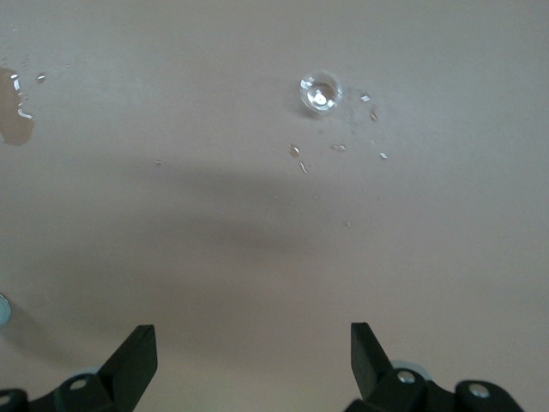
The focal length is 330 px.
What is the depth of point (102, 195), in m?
0.551
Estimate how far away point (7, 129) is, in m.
0.553
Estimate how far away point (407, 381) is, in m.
0.102
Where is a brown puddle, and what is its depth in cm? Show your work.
Pixel: (14, 119)
Opposite edges: (17, 75), (17, 145)
Size in pixels = 145 - 75 = 70 px
True size ≈ 11.3 cm
Distance from the camera = focal length * true size / size in pixels = 330 * 11.3 / 70 = 53.3 cm
